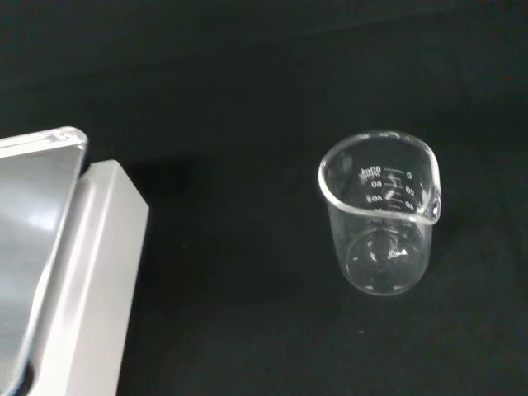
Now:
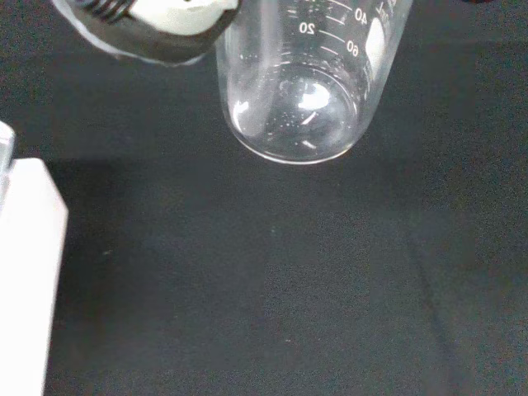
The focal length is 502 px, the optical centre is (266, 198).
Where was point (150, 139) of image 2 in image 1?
[226, 133]
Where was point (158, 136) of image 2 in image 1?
[234, 130]
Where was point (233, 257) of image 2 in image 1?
[304, 246]
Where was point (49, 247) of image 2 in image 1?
[130, 243]
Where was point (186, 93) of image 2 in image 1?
[261, 84]
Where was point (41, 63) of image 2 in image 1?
[131, 71]
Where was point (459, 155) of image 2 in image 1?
out of view
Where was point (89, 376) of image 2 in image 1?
[168, 363]
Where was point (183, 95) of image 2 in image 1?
[258, 86]
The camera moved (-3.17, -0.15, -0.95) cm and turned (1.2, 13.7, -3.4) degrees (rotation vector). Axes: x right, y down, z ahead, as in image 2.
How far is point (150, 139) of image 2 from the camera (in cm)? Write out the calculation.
Same point in image 1: (226, 133)
Lens distortion: small
With the camera's turn undone = (226, 133) rotated by (-1.2, -13.7, 3.4) degrees = (105, 135)
Disparity in x = 105 - 150 = -45 px
Pixels from centre = 105 - 266 = -161 px
Depth = (focal length * move right - pixels from centre * move ahead) / disparity = (502 * (-3.17) - (-161) * (-0.95)) / (-45) = (-1591.34 - 152.95) / (-45) = -1744.29 / (-45) = 38.8 cm
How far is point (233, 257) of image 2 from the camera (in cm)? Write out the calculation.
Same point in image 1: (304, 246)
Lens distortion: small
With the camera's turn undone = (304, 246) rotated by (-1.2, -13.7, 3.4) degrees = (180, 256)
Disparity in x = 180 - 233 = -53 px
Pixels from centre = 180 - 266 = -86 px
Depth = (focal length * move right - pixels from centre * move ahead) / disparity = (502 * (-3.17) - (-86) * (-0.95)) / (-53) = (-1591.34 - 81.7) / (-53) = -1673.04 / (-53) = 31.6 cm
